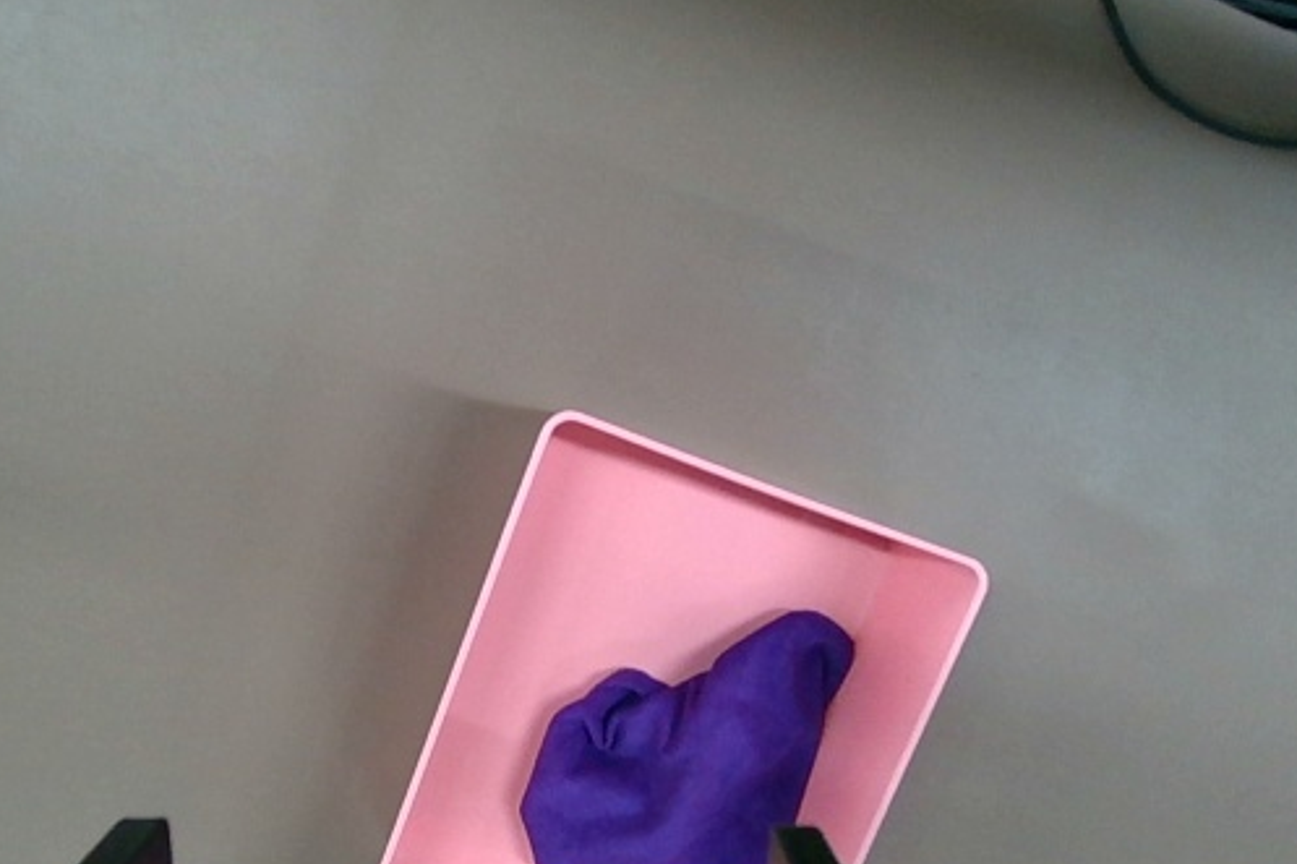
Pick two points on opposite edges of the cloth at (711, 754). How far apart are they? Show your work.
Physical size ≈ 14.4 cm
Edges: (571, 705), (802, 787)
Apparent size = √((802 - 571)² + (787 - 705)²) = 245 px
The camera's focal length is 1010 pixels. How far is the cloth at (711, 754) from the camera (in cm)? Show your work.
Depth = focal length · physical size / apparent size = 1010 · 14.4 / 245 = 59.4 cm
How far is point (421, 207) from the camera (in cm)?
56.4
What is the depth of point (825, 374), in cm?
58.9
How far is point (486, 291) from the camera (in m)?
0.573
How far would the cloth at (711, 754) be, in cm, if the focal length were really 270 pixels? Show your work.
Depth = focal length · physical size / apparent size = 270 · 14.4 / 245 = 15.9 cm
